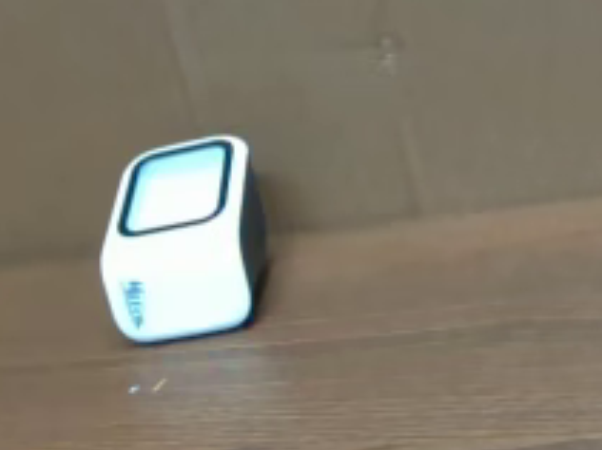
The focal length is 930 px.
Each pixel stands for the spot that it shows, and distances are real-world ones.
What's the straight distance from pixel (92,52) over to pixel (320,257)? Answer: Close to 22.6 cm.
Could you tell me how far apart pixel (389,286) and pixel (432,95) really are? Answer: Close to 13.5 cm.
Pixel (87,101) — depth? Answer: 69.4 cm, roughly.
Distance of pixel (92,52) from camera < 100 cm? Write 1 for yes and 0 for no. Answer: 1
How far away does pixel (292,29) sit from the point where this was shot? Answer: Depth: 62.3 cm.
